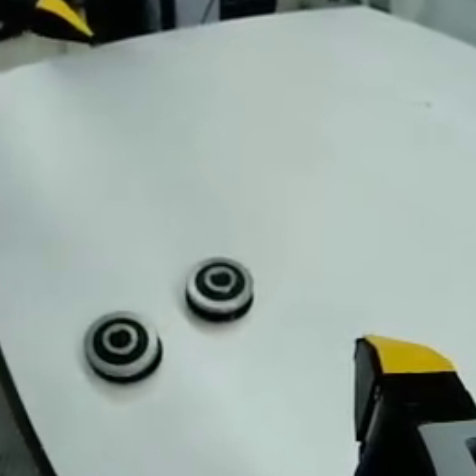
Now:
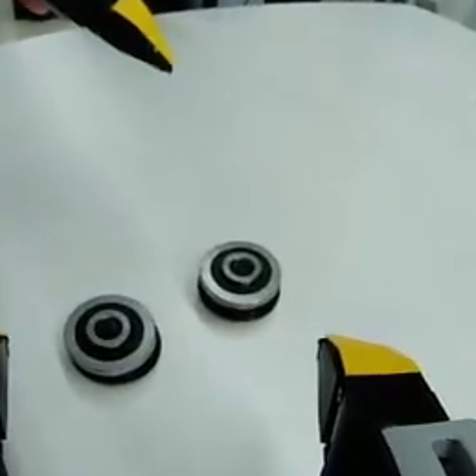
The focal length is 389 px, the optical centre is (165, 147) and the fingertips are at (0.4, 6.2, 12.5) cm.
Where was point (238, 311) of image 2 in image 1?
[220, 315]
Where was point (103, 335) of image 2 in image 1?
[117, 344]
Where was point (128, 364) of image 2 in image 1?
[137, 366]
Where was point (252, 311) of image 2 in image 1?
[232, 313]
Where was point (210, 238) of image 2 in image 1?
[191, 254]
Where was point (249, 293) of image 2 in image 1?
[228, 299]
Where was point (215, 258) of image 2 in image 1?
[198, 273]
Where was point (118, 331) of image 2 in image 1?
[128, 340]
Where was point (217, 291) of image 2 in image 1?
[202, 300]
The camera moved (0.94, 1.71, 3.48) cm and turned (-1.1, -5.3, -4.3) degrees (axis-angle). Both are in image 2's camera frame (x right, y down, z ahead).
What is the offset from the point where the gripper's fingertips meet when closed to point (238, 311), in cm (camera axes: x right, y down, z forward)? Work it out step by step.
Match in image 1: (220, 315)
Lens distortion: too large to triangulate
Estimated depth ≈ 17.5 cm
Right of the camera ≈ 3.6 cm
Down from the camera ≈ 8.0 cm
Offset = (right, down, depth) - fingertips = (3.6, 8.0, 17.5) - (0.4, 6.2, 12.5) = (3.2, 1.8, 5.0) cm
Between the fingers? no
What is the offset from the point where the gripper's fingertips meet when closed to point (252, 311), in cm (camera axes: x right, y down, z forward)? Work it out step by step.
Match in image 1: (232, 313)
Lens distortion: too large to triangulate
Estimated depth ≈ 17.5 cm
Right of the camera ≈ 4.3 cm
Down from the camera ≈ 8.0 cm
Offset = (right, down, depth) - fingertips = (4.3, 8.0, 17.5) - (0.4, 6.2, 12.5) = (3.9, 1.8, 5.0) cm
Between the fingers? no
